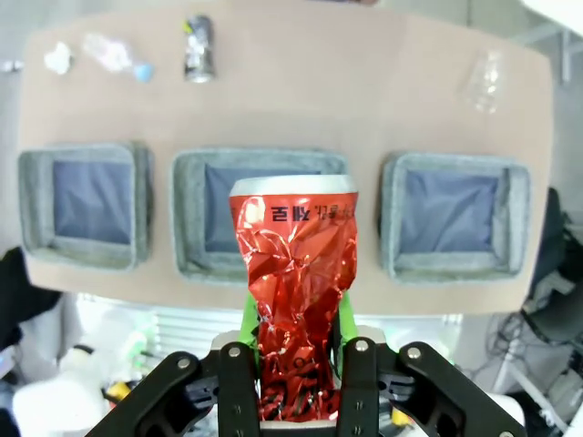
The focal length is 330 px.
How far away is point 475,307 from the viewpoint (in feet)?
2.13

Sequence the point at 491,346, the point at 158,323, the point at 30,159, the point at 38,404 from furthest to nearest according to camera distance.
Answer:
the point at 491,346
the point at 158,323
the point at 30,159
the point at 38,404

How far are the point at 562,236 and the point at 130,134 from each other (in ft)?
5.29

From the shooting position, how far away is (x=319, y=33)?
527 mm

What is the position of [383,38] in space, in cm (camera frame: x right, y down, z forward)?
(17.4, -34.8, 52.8)

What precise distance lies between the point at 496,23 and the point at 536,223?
145.6 centimetres

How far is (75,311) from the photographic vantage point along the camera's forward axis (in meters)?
1.61

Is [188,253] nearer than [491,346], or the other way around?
[188,253]

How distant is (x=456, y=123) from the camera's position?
562 millimetres

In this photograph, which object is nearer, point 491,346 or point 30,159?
point 30,159

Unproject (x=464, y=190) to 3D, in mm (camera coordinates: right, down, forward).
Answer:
(343, -72, 586)

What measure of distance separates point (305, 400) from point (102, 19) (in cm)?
73.3

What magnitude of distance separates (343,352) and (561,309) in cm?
132.5

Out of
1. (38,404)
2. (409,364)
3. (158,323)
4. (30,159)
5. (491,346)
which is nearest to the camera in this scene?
(409,364)

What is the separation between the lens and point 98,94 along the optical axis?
544 mm

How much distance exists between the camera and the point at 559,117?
1410 mm

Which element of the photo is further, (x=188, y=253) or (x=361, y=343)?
(x=188, y=253)

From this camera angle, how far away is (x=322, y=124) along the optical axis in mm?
565

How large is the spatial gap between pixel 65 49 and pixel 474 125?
83.2 cm

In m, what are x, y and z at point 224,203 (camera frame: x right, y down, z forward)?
(-0.115, -0.043, 0.589)

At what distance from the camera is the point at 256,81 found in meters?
0.55

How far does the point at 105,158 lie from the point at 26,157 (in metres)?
0.18

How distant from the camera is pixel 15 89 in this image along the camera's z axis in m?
1.31
